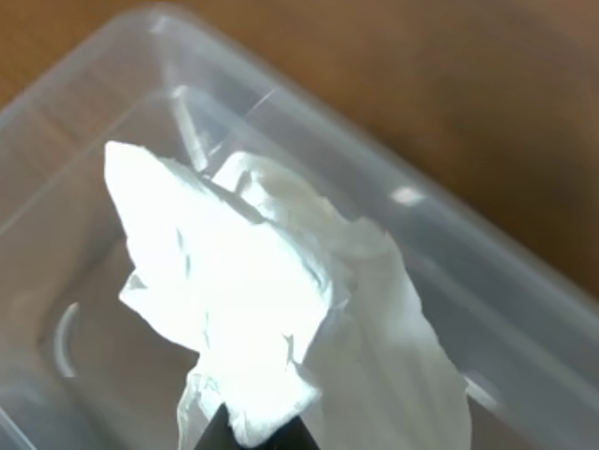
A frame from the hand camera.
Input: What is the depth value of pixel column 533, row 329? Use millimeters.
Output: Pixel column 533, row 329 is at a depth of 244 millimeters.
Input: Which object has the greater depth, pixel column 212, row 391 or pixel column 592, row 214?
Output: Between pixel column 212, row 391 and pixel column 592, row 214, the more distant from the lens is pixel column 592, row 214.
Input: For pixel column 110, row 16 and pixel column 103, row 251, which is farther from the camera?
Output: Of pixel column 110, row 16 and pixel column 103, row 251, the one sitting further away is pixel column 110, row 16.
Input: Quick one: depth of pixel column 582, row 230? Use millimeters.
Output: The depth of pixel column 582, row 230 is 266 millimeters.
Input: Measure pixel column 584, row 402 to pixel column 592, row 214, straight line. Use millimeters.
Output: Pixel column 584, row 402 and pixel column 592, row 214 sit about 86 millimeters from each other.
Input: How far into the scene is pixel column 584, row 402, counting from the camera? Use millimeters.
Output: Relative to the camera, pixel column 584, row 402 sits at a depth of 233 millimeters.
Input: how far away is pixel column 212, row 391 from pixel column 533, row 329
Use millimeters.
Output: Going straight from pixel column 533, row 329 to pixel column 212, row 391 covers 195 millimeters.
